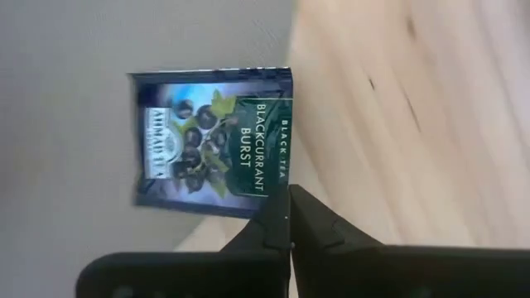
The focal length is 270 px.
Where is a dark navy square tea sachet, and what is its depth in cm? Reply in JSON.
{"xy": [216, 112], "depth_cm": 11.9}
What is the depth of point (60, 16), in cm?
12.5
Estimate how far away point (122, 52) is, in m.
0.127
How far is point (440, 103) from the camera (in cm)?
12.9
